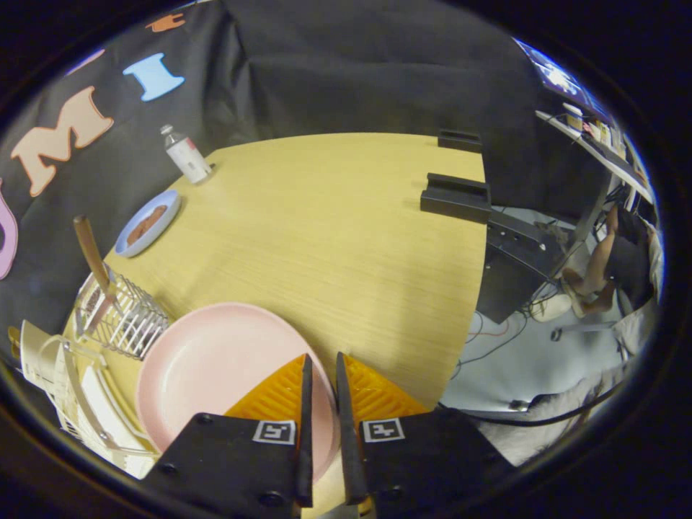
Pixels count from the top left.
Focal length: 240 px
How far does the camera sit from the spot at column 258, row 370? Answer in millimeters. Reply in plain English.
The spot at column 258, row 370 sits about 153 mm away.
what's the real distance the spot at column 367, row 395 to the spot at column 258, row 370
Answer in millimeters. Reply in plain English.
I'd say 102 mm.
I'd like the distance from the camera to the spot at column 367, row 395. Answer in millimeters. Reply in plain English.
It's about 92 mm away.
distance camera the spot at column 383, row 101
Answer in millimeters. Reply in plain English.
Roughly 667 mm from the viewpoint.
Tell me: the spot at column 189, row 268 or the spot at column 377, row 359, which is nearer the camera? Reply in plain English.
Should be the spot at column 377, row 359.
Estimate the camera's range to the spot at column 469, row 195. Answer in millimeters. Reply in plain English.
It's 202 mm away.
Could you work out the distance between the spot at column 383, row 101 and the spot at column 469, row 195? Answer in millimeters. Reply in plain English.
Looks like 750 mm.
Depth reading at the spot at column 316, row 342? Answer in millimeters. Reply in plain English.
Depth: 162 mm.
